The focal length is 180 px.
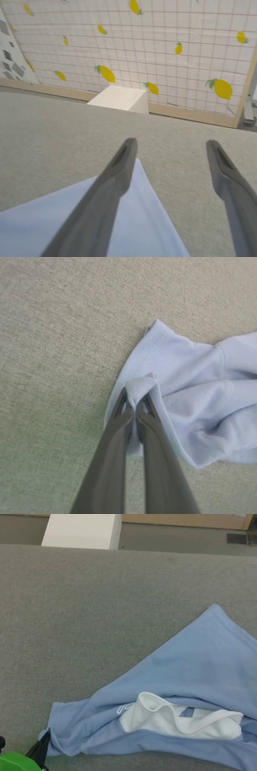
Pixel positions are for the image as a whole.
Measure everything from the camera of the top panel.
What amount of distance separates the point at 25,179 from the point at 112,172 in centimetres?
24.3

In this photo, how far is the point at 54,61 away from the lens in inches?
43.32

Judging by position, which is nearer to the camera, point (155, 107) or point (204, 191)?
point (204, 191)

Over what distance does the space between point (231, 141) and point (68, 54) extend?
985 millimetres

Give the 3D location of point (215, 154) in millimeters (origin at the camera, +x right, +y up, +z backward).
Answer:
(46, -14, -87)

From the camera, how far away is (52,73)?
1.18m

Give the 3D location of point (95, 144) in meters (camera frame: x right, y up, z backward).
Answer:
(-0.054, -0.027, -0.313)

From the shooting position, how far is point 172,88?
82.9cm

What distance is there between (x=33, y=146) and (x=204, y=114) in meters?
0.74

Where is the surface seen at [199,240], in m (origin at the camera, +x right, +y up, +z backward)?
(0.072, -0.116, -0.169)

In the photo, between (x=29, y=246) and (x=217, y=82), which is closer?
(x=29, y=246)

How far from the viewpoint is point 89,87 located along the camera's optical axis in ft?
3.63

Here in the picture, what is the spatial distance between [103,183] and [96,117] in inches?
12.53

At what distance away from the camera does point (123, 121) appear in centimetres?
36.3

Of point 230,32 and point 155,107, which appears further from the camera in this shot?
point 155,107

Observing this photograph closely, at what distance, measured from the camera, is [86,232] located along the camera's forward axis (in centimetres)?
5.9

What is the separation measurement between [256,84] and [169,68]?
452 millimetres

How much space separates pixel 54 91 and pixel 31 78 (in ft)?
0.59

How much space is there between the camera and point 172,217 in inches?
7.59

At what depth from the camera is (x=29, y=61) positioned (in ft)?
3.94

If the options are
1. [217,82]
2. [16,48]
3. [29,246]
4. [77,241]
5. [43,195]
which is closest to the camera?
[77,241]

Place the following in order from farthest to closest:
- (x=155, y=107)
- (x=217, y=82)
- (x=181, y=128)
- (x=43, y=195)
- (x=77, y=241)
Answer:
(x=155, y=107) > (x=217, y=82) > (x=181, y=128) > (x=43, y=195) > (x=77, y=241)

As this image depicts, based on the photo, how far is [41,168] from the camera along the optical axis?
28.9 centimetres
